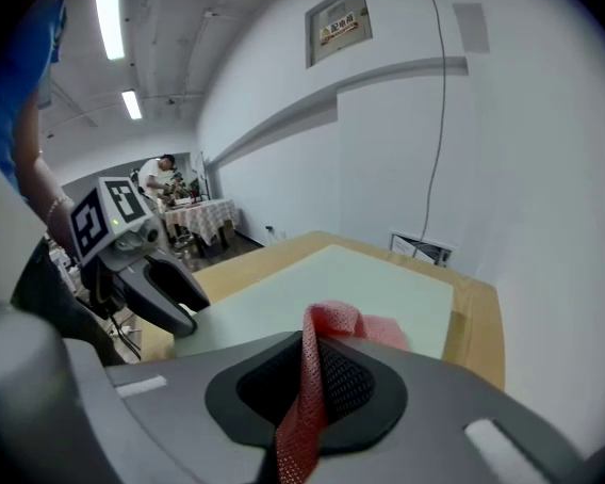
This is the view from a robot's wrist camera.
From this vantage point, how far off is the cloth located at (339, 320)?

In this image, the depth of the cloth located at (339, 320) is roughly 0.105 m.

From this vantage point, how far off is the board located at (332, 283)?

In this image, the depth of the board located at (332, 283) is roughly 0.228 m.

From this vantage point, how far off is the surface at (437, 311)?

In this image, the depth of the surface at (437, 311) is roughly 0.150 m.

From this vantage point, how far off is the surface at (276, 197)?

In this image, the depth of the surface at (276, 197) is roughly 1.648 m.

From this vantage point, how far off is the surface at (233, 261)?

In this image, the depth of the surface at (233, 261) is roughly 0.440 m.

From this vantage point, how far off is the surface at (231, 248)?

In this image, the depth of the surface at (231, 248) is roughly 2.446 m.

